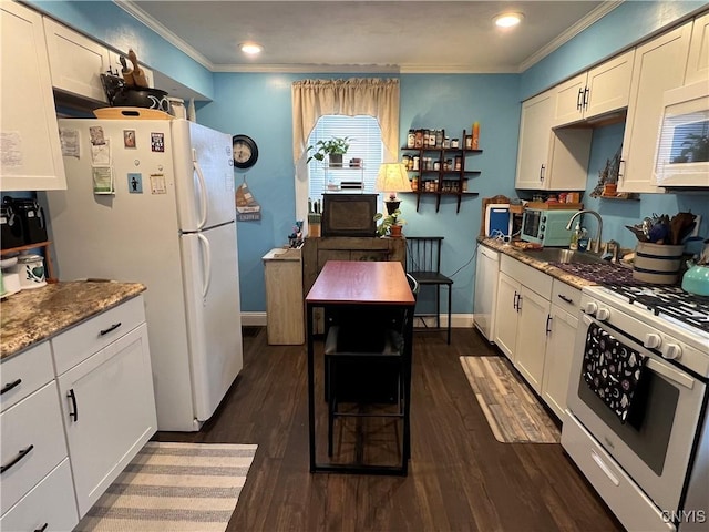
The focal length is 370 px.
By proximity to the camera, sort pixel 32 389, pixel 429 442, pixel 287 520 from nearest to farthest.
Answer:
1. pixel 32 389
2. pixel 287 520
3. pixel 429 442

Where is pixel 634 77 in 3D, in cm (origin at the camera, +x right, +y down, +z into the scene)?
(155, -105, 206)

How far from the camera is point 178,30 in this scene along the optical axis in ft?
8.58

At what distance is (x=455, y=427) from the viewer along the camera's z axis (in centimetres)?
231

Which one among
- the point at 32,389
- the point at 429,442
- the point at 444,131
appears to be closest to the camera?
the point at 32,389

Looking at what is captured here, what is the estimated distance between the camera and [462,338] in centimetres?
366

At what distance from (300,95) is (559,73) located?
2.17 m

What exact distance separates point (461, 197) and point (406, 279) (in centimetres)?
194

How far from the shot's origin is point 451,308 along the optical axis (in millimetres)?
3896

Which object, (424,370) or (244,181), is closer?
(424,370)

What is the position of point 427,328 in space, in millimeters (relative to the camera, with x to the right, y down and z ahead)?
(756, 652, 3867)

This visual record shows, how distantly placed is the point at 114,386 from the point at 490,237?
3190 mm

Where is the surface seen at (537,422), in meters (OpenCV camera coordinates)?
(1.16, 0.99, 2.34)

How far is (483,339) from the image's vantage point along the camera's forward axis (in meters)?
3.60

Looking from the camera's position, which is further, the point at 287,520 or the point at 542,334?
the point at 542,334

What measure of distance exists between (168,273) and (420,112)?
2.72 metres

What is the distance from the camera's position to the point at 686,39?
1728 millimetres

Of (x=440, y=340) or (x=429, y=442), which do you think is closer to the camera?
(x=429, y=442)

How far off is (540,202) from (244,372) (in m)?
2.82

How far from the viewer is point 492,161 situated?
3670 millimetres

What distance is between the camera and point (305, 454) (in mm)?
2061

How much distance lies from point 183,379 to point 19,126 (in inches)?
56.6

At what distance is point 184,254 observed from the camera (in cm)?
202
